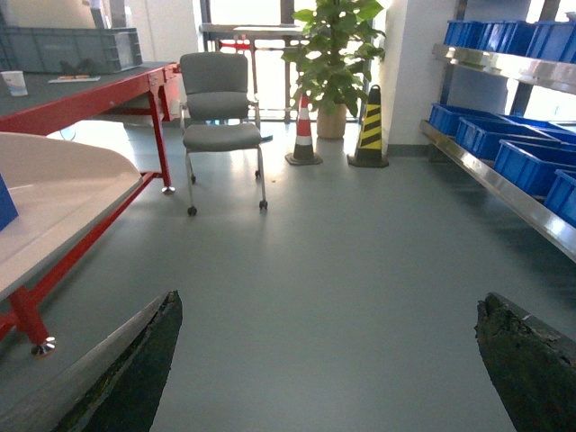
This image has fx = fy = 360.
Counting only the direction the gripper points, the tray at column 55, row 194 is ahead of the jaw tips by twenty-one centimetres.
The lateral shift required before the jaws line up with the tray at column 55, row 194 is twenty-two centimetres to the left.
